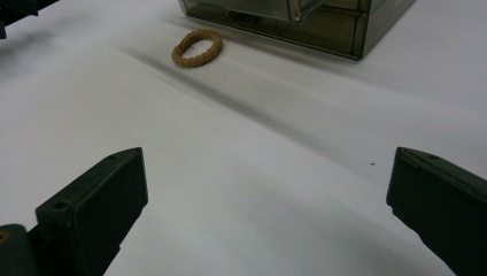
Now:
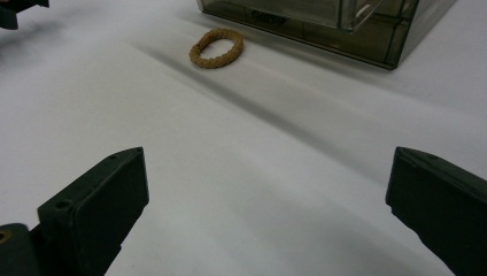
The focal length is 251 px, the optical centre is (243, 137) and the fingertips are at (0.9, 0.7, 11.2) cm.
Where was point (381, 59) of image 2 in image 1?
[348, 50]
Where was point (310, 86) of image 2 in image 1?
[283, 79]
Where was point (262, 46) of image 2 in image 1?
[240, 44]
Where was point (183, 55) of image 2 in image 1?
[166, 56]
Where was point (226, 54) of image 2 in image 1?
[205, 53]
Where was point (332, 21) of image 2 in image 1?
[283, 14]
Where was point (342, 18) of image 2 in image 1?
[291, 11]
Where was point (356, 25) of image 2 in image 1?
[305, 17]
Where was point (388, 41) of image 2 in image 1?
[352, 34]
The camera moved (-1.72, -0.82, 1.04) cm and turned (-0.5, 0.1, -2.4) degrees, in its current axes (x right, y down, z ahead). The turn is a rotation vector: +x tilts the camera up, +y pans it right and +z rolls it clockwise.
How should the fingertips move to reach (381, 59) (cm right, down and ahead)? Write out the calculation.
Same point in image 1: (348, 50)
Lens distortion: small
Corrected for the turn = (348, 50) rotated by (0.5, -0.1, 2.4) degrees = (351, 52)
Shift in x = 351 - 381 = -30 px
Pixels from centre = 351 - 243 = 108 px
Depth = (focal length * move right - pixels from centre * move ahead) / shift = (251 * (-1.72) - 108 * 1.04) / (-30) = (-431.72 - 112.32) / (-30) = -544.04 / (-30) = 18.1 cm
Right of the camera ~ 10.1 cm
Down from the camera ~ -5.7 cm
Offset = (right, down, depth) - fingertips = (10.1, -5.7, 18.1) - (0.9, 0.7, 11.2) = (9.2, -6.4, 6.9) cm
If I closed now, would that point be between the fingertips? no
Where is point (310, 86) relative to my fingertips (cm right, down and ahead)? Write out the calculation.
Same point in image 1: (283, 79)
Lens distortion: small
Corrected for the turn = (283, 79) rotated by (0.5, -0.1, 2.4) degrees = (285, 78)
Shift in x = 285 - 310 = -25 px
Pixels from centre = 285 - 243 = 42 px
Depth = (focal length * move right - pixels from centre * move ahead) / shift = (251 * (-1.72) - 42 * 1.04) / (-25) = (-431.72 - 43.68) / (-25) = -475.4 / (-25) = 19.0 cm
Right of the camera = (x - centre x) * depth / focal length = (310 - 243) * 19.0 / 251 = 5.1 cm
Down from the camera = (y - centre y) * depth / focal length = (86 - 137) * 19.0 / 251 = -3.9 cm
Offset = (right, down, depth) - fingertips = (5.1, -3.9, 19.0) - (0.9, 0.7, 11.2) = (4.2, -4.6, 7.8) cm
If I closed now, would that point be between the fingertips? no
